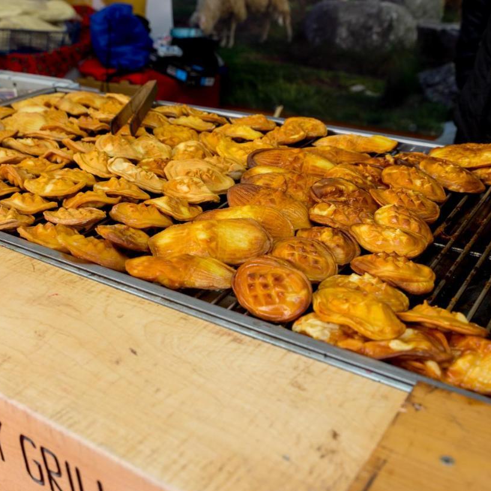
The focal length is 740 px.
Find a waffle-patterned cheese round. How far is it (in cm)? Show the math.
Pixel: (272, 289)
Opposite edges: (235, 274), (310, 304)
Span in pixels = √((310 − 235)² + (304 − 274)²) = 81 px
True span ≈ 7.7 cm
Depth = focal length × true span / span in pixels = 740 × 7.7 / 81 = 70.3 cm
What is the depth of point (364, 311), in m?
0.67
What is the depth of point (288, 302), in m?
0.69
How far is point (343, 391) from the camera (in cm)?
60.0
